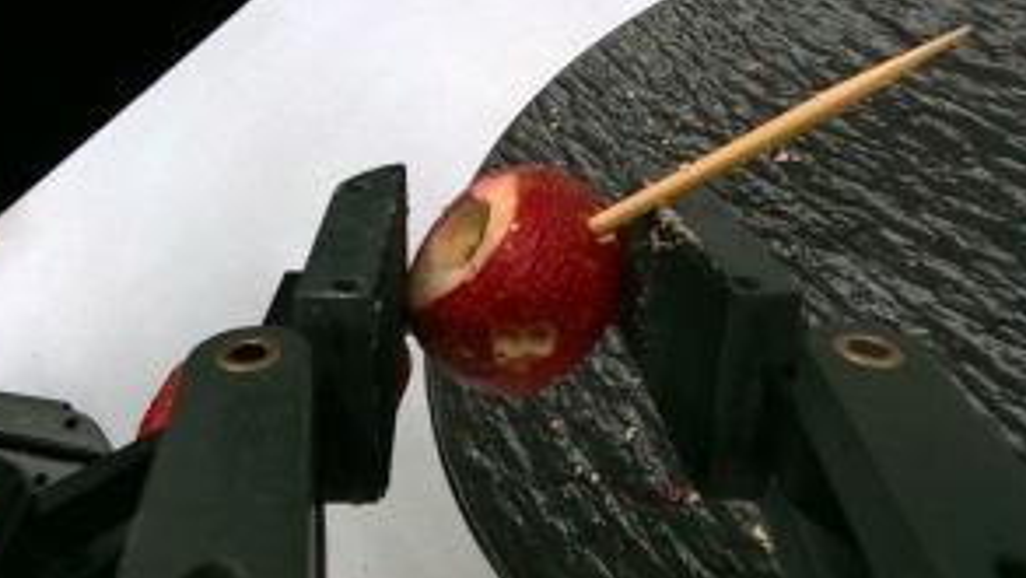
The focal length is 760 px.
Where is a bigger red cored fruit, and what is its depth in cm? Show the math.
Position in the image: (513, 271)
Edge pixels: (440, 221), (596, 339)
Apparent size = √((596 - 440)² + (339 - 221)²) = 196 px
Physical size ≈ 2.5 cm
Depth = focal length · physical size / apparent size = 760 · 2.5 / 196 = 9.7 cm
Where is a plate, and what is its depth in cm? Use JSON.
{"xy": [978, 215], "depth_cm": 16.5}
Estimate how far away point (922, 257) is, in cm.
16.6
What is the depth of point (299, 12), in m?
0.449
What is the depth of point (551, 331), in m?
0.091
